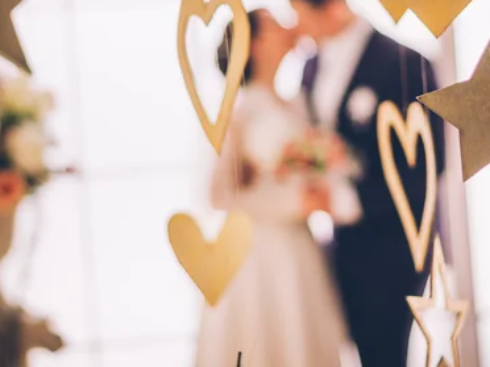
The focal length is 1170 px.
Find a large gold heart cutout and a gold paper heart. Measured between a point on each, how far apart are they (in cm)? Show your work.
Large gold heart cutout: pixel (394, 178), depth: about 98.9 cm
Gold paper heart: pixel (235, 55), depth: about 93.7 cm
Offset across the image: about 16.8 cm
Depth offset = 98.9 - 93.7 = 5.2 cm
Total distance = sqrt(offset across the image^2 + depth offset^2) = sqrt(16.8^2 + 5.2^2) = 17.6 cm
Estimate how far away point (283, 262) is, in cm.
125.3
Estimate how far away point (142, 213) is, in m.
1.421
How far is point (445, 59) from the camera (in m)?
1.287
